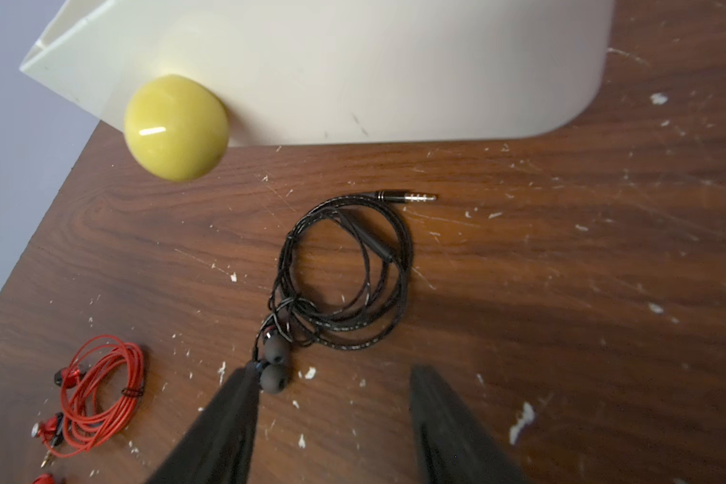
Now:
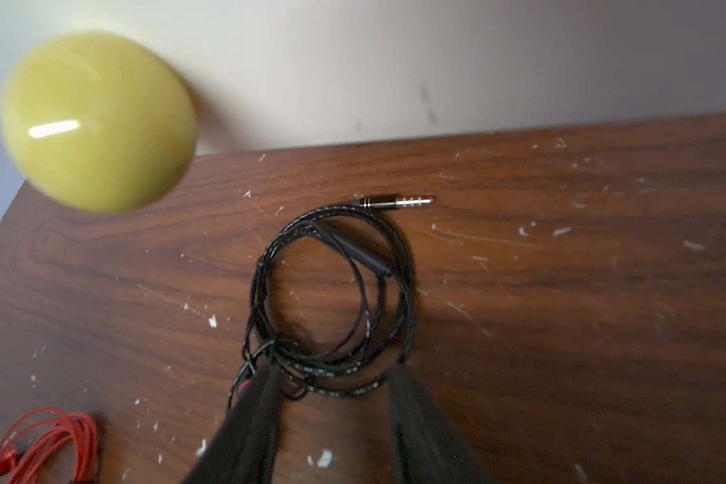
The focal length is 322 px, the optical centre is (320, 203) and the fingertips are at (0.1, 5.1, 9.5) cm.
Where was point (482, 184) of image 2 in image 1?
[444, 177]
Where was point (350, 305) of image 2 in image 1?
[346, 267]
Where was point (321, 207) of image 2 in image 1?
[340, 195]
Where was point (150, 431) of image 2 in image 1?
[183, 356]
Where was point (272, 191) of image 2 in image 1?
[285, 177]
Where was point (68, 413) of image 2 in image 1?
[123, 341]
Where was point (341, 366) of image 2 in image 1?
[345, 323]
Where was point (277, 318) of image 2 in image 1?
[298, 281]
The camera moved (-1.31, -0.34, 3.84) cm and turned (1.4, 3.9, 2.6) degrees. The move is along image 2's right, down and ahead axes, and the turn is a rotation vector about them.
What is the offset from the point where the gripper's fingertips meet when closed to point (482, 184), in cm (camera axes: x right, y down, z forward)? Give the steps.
In image 1: (444, 177)
Lens distortion: small
With the camera's turn undone = (444, 177) rotated by (-1.4, -3.9, -2.6) degrees = (418, 180)
Parallax in x = 418 − 482 = -64 px
Pixels from centre = 418 − 320 = 98 px
Depth = (focal length × move right − pixels from centre × move ahead) ÷ parallax = (322 × (-1.31) − 98 × 3.84) ÷ (-64) = (-421.82 − 376.32) ÷ (-64) = -798.14 ÷ (-64) = 12.5 cm
Right of the camera = (x − centre x) × depth ÷ focal length = (482 − 320) × 12.5 ÷ 322 = 6.3 cm
Down from the camera = (y − centre y) × depth ÷ focal length = (184 − 203) × 12.5 ÷ 322 = -0.7 cm
From the fingertips = (right, down, depth) − fingertips = (6.3, -0.7, 12.5) − (0.1, 5.1, 9.5) = (6.2, -5.8, 3.0) cm
Between the fingers? no
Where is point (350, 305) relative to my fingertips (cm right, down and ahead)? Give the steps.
In image 1: (346, 267)
Lens distortion: small
With the camera's turn undone = (346, 267) rotated by (-1.4, -3.9, -2.6) degrees = (327, 274)
Parallax in y = 274 − 305 = -31 px
Pixels from centre = 274 − 203 = 71 px
Depth = (focal length × move down − pixels from centre × move ahead) ÷ parallax = (322 × (-0.34) − 71 × 3.84) ÷ (-31) = (-109.48 − 272.64) ÷ (-31) = -382.12 ÷ (-31) = 12.3 cm
Right of the camera ≈ 1.1 cm
Down from the camera ≈ 3.6 cm
From the fingertips = (right, down, depth) − fingertips = (1.1, 3.6, 12.3) − (0.1, 5.1, 9.5) = (1.0, -1.5, 2.8) cm
Between the fingers? no
